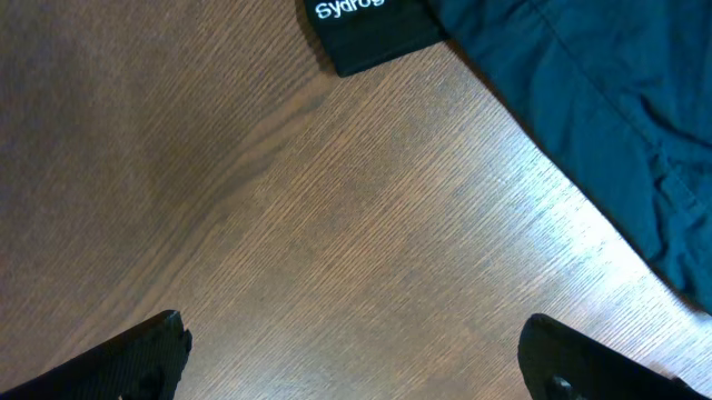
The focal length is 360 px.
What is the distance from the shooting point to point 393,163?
228 mm

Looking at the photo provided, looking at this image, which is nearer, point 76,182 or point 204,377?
point 76,182

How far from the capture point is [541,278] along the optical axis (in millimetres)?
245

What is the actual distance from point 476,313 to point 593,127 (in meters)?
0.14

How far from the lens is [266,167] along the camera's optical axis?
0.23 metres

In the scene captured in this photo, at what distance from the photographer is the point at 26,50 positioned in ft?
0.71

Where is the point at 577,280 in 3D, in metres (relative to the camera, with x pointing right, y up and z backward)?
(0.154, -0.056, -0.245)

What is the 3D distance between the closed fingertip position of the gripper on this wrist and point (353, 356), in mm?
182

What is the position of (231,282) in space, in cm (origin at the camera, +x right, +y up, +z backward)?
(-8.3, -5.8, -24.7)

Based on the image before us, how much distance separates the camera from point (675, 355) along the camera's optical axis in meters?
0.26

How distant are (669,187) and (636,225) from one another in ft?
0.10

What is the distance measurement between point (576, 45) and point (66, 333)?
0.39 metres

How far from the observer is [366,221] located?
0.24 metres

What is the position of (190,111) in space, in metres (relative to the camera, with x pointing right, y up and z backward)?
(-0.100, 0.054, -0.222)

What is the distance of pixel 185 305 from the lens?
0.823 ft

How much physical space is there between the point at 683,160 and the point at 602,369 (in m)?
0.23

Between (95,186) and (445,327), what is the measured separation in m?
0.25

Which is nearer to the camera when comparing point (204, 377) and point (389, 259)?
point (389, 259)

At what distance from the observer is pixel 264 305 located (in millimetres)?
250

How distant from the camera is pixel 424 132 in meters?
0.22

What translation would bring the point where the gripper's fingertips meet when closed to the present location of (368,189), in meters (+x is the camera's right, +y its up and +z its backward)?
(0.010, 0.041, -0.137)

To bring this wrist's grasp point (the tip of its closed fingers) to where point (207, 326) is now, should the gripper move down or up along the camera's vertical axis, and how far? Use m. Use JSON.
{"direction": "down", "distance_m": 0.056}

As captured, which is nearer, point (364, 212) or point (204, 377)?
point (364, 212)

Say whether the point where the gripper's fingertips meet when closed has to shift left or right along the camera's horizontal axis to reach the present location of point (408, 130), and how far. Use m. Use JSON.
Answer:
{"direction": "right", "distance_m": 0.035}

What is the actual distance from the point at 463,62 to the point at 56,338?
1.106ft
